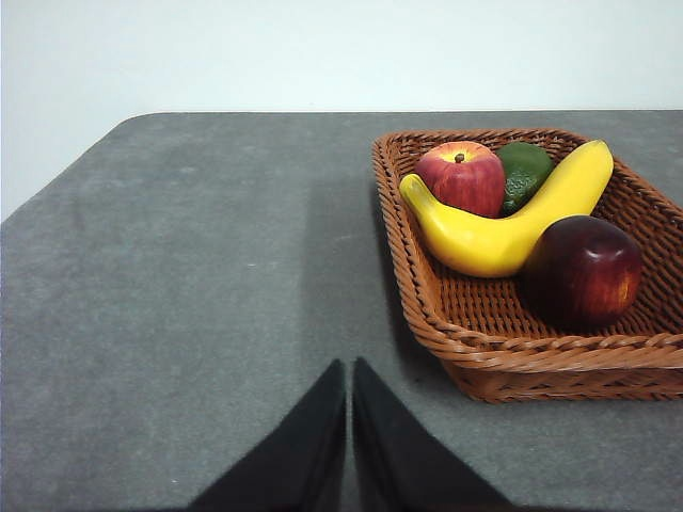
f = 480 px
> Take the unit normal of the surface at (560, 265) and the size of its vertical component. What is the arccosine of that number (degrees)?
74
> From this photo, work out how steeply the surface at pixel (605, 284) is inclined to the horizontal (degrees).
73
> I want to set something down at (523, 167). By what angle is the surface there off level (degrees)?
25
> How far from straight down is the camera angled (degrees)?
57
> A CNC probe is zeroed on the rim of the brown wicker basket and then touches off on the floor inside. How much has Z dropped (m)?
0.053
